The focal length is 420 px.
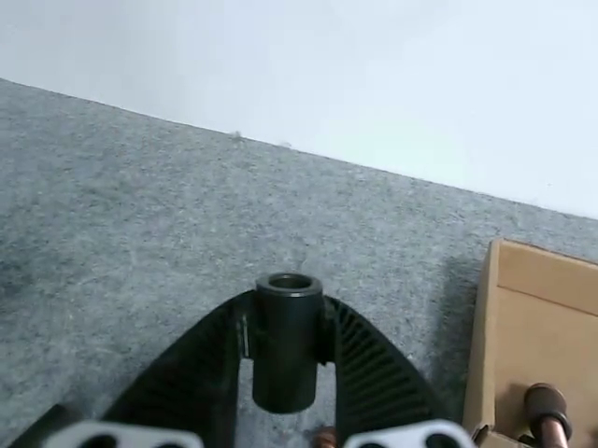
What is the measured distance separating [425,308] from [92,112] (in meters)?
0.449

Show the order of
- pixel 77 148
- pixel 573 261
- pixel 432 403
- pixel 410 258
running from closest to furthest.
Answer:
1. pixel 432 403
2. pixel 573 261
3. pixel 410 258
4. pixel 77 148

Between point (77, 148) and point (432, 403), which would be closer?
point (432, 403)

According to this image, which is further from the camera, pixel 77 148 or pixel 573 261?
pixel 77 148

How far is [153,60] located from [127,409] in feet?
1.583

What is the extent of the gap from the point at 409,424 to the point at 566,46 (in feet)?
1.272

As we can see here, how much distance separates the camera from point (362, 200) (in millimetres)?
404

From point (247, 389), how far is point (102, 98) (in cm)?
45.5

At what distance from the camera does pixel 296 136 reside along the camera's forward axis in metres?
0.474

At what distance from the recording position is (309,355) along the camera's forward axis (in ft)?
0.389

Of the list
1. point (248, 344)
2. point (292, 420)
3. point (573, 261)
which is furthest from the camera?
point (573, 261)

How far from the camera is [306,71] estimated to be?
1.417ft

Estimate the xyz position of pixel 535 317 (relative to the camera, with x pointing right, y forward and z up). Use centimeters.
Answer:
(15.8, 29.5, -6.5)

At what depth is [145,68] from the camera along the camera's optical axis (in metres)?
0.490

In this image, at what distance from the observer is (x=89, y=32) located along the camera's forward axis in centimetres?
49.0

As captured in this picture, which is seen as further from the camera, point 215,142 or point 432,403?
point 215,142

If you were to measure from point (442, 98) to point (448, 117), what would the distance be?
0.020m

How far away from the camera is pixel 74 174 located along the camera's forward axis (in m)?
0.390

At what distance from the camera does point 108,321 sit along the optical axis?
257mm

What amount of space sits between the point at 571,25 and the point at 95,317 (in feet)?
1.372

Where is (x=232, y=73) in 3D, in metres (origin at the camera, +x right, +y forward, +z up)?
(-0.084, 0.459, 0.164)

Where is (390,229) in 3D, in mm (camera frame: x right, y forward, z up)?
(70, 369, -4)

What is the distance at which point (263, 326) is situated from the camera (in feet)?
0.384
